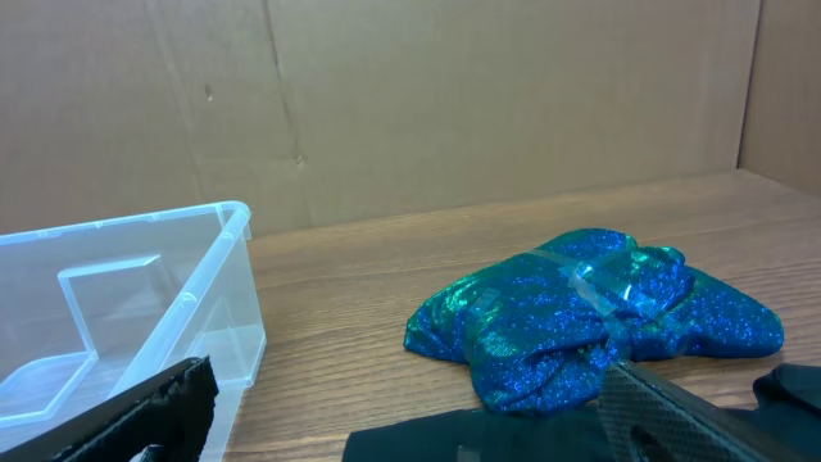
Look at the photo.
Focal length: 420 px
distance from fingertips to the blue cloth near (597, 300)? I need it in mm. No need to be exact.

Around 264 mm to the blue cloth near (597, 300).

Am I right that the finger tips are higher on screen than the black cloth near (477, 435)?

Yes.

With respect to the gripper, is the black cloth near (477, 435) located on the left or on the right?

Right, that's it.

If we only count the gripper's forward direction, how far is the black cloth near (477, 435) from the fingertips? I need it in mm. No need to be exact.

111 mm or so.

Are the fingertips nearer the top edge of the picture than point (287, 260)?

No.

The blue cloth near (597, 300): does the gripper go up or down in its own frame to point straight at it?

Shift down.

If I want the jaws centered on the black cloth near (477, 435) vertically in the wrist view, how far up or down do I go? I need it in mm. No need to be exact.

That's 154 mm down, gripper frame.

